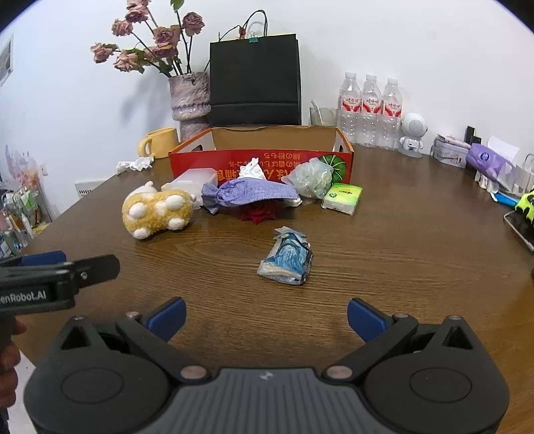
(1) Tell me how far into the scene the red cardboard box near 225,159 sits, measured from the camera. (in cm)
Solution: around 41.1 cm
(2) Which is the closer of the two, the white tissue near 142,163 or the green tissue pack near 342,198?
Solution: the green tissue pack
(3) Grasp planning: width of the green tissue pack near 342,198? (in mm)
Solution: around 49 mm
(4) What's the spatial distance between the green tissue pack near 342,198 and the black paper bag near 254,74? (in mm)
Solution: around 469 mm
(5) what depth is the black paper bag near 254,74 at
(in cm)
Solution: around 56.8 cm
